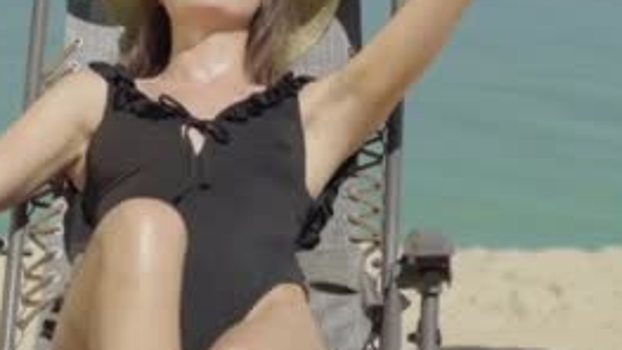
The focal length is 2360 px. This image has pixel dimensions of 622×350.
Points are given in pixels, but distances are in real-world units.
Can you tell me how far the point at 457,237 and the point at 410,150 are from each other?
2.32 meters

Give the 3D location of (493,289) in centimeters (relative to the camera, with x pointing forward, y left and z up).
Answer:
(882, -68, -43)

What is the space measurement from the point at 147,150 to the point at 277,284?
1.23 ft

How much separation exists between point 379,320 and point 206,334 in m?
0.75

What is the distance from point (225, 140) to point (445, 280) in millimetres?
497

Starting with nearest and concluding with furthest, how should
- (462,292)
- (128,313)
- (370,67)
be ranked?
(128,313) → (370,67) → (462,292)

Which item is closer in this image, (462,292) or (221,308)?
(221,308)

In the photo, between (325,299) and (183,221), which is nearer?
(183,221)

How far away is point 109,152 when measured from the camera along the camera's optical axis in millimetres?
4355

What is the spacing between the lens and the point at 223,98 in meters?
4.49

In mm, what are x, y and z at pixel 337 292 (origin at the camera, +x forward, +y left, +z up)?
(4764, -52, -236)

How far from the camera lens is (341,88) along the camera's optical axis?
4.55 meters

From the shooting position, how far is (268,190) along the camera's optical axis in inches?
170

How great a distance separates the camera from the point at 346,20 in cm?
512

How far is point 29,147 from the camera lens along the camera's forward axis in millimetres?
4291

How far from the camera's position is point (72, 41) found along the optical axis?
5.16 meters

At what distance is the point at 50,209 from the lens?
16.6 feet

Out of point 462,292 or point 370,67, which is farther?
point 462,292

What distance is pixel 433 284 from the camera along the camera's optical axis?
164 inches

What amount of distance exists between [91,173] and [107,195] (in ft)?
0.30

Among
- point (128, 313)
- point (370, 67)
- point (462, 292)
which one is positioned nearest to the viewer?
point (128, 313)

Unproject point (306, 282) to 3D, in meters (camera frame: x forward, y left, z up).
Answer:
(4.58, 0.01, -0.21)

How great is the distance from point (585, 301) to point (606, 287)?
0.24 m
